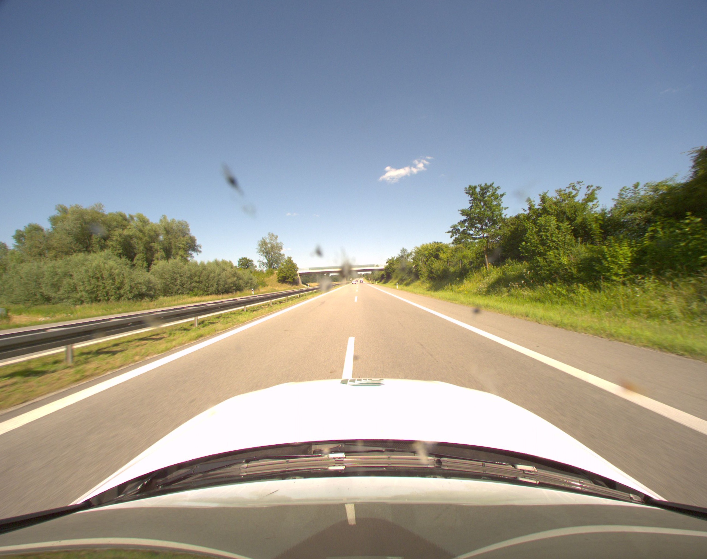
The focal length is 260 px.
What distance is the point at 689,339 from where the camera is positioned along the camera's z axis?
577 centimetres

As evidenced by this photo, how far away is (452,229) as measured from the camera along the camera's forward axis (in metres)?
26.5

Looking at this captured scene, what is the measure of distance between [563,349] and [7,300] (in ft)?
266

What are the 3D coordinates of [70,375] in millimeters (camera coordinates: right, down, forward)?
(-4754, 1591, 4363)

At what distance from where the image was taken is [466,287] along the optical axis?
25621mm

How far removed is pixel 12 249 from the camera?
2276 inches

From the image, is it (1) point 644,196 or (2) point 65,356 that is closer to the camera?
(2) point 65,356

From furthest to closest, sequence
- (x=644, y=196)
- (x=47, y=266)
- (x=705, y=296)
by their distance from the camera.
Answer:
(x=47, y=266) > (x=644, y=196) > (x=705, y=296)

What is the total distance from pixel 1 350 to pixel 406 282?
174ft

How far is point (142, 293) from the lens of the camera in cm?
4240

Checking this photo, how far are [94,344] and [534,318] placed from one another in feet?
44.2

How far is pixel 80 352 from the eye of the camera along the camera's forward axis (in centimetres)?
592

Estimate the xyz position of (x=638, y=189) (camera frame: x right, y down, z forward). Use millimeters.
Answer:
(14865, -4624, 14014)

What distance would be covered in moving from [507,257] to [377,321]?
21338mm

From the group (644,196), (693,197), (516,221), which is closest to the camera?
(693,197)

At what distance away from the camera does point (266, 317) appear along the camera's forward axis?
11126mm

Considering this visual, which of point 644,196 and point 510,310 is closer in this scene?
point 510,310

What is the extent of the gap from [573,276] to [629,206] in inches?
168

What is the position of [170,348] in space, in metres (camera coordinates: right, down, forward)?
(-4.46, 1.64, 6.28)

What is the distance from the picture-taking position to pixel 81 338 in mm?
5063

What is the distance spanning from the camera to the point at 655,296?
9.64m

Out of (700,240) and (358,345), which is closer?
(358,345)

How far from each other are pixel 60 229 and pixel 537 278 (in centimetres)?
8927
